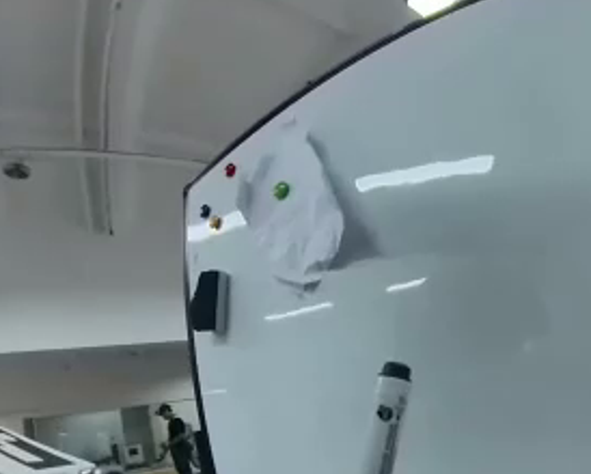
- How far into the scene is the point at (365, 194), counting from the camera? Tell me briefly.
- Looks like 0.487 meters.
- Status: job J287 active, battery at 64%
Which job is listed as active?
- The active job is J287.
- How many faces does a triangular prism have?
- Five faces
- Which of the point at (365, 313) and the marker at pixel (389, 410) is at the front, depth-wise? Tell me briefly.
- The marker at pixel (389, 410) sits closer.
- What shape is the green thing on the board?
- It looks small and round.
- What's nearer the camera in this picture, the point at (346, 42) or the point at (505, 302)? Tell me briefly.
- Going with the point at (505, 302).
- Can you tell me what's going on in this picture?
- A tilted view of a glossy whiteboard holding a few items such as a marker and colourful magnets, with a person in dark clothes in the room behind it.
